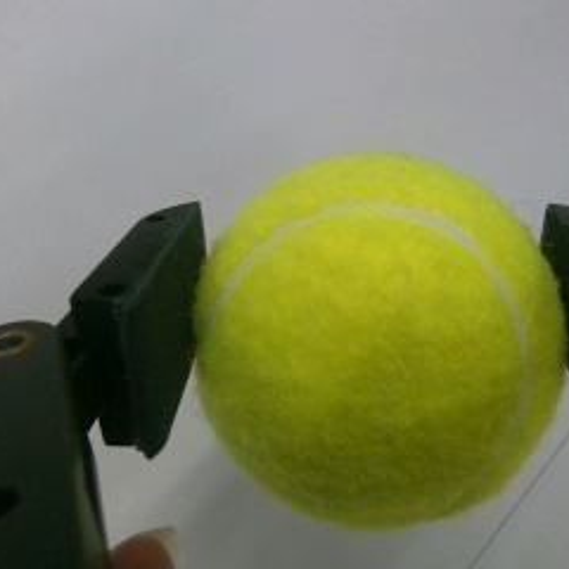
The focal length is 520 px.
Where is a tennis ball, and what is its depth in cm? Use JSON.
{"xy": [382, 325], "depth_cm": 8.1}
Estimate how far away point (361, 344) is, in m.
0.081
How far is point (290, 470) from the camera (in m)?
0.088
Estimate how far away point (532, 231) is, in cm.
20.5
